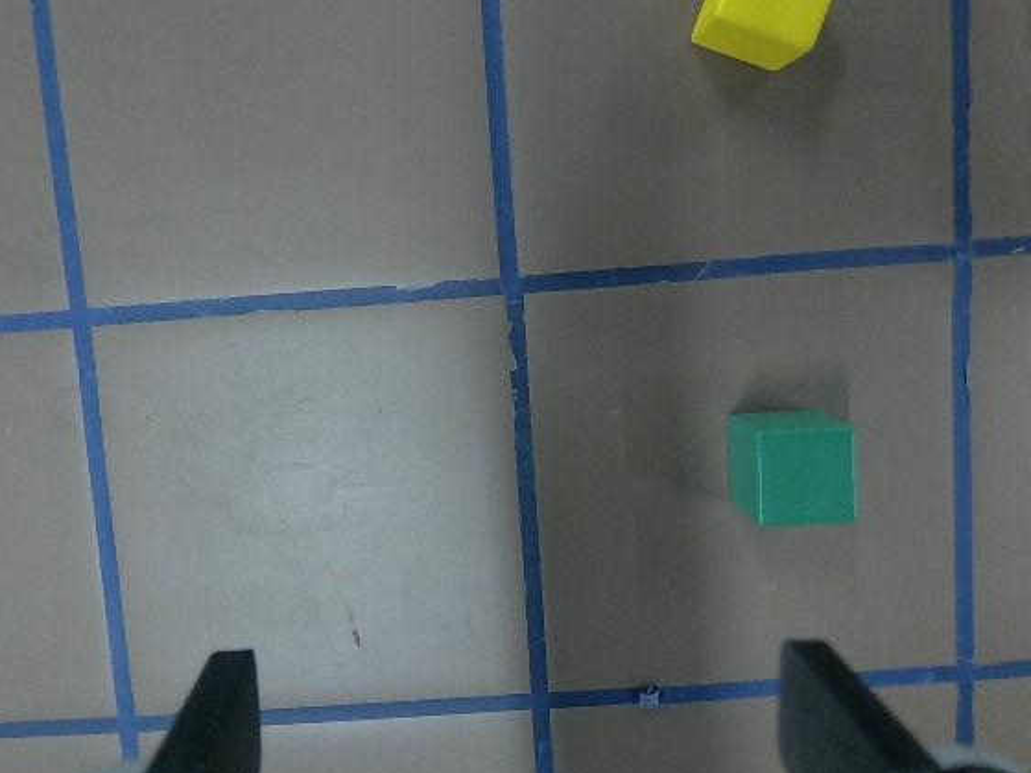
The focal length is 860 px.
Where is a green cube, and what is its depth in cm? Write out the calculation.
Pixel: (792, 460)
Opposite edges: (729, 468), (854, 468)
Size in pixels = 854 - 729 = 125 px
Real size ≈ 6.3 cm
Depth = focal length × real size / size in pixels = 860 × 6.3 / 125 = 43.3 cm
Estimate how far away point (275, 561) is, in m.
0.498
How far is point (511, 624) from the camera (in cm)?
50.0
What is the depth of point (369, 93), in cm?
45.3
